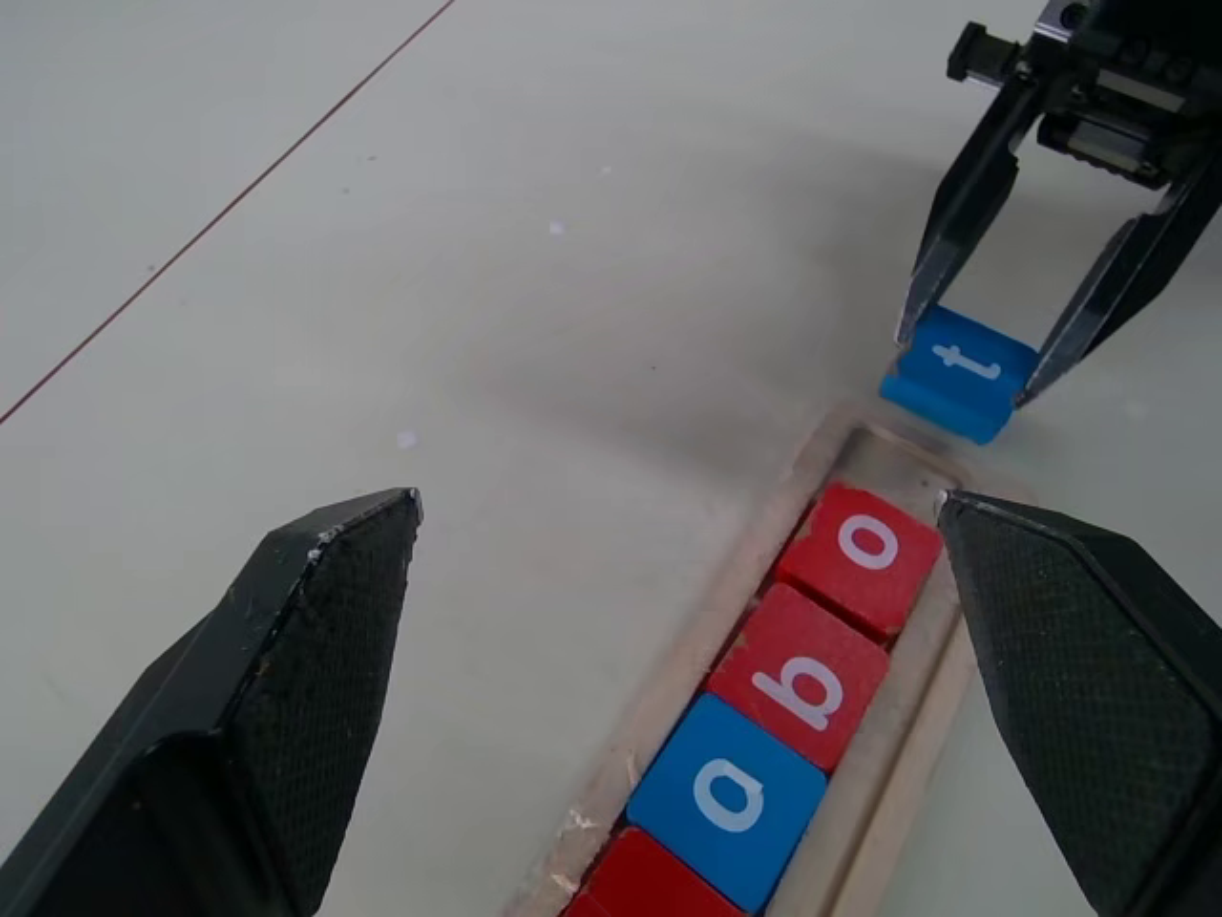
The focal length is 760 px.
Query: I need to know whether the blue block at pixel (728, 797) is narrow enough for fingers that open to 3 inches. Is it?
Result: Yes.
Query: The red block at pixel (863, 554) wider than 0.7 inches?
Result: Yes.
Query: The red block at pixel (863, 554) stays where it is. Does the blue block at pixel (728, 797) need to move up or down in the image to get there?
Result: up
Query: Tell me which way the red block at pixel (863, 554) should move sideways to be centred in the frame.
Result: left
